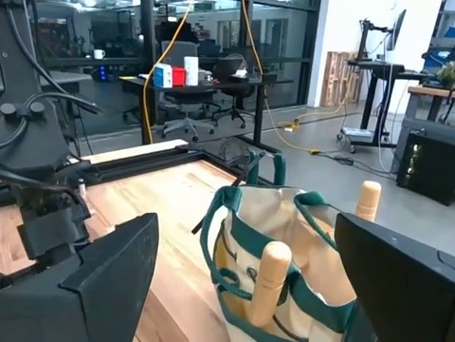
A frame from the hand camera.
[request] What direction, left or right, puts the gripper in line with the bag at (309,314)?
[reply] right
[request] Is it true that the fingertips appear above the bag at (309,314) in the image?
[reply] Yes.
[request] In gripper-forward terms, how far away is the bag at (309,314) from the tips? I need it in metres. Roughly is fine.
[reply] 0.05m from the fingertips.
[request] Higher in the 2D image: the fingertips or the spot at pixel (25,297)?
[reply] The fingertips are higher in the 2D image.
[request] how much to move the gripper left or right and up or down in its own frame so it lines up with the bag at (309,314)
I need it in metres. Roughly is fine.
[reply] The gripper should go 0.04m right and 0.10m down.
